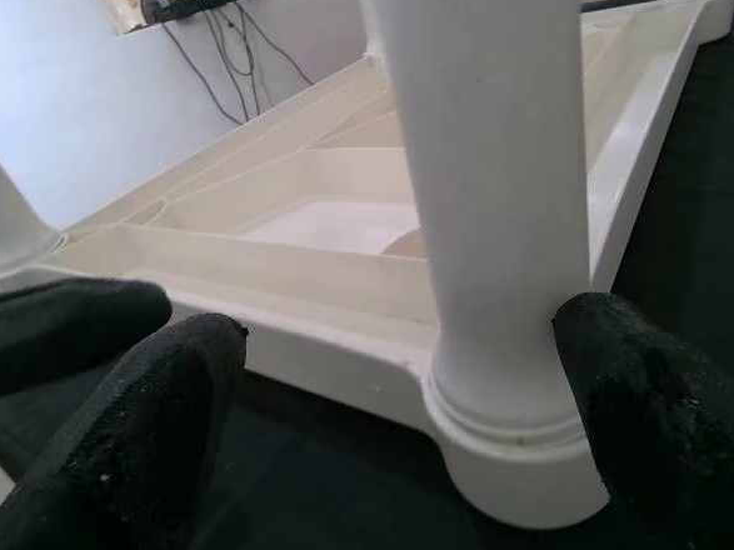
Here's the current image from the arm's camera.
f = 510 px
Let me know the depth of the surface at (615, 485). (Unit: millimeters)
Maybe 77 millimetres.
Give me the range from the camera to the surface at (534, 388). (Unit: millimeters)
Around 112 millimetres.
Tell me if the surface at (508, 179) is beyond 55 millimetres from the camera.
Yes
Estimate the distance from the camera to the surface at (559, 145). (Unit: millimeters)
91 millimetres from the camera.
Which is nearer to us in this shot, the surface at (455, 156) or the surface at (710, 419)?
That's the surface at (710, 419).
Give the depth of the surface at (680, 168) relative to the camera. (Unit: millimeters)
Around 275 millimetres.
